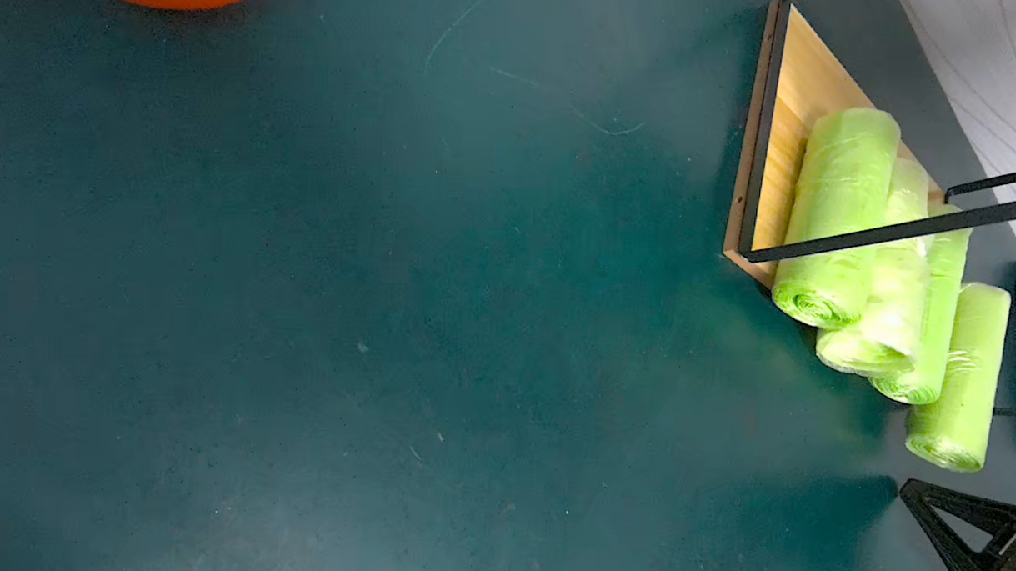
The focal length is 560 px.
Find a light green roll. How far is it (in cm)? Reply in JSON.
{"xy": [946, 427], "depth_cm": 41.4}
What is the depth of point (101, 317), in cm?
18.0
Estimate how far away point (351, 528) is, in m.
0.216
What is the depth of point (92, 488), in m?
0.175
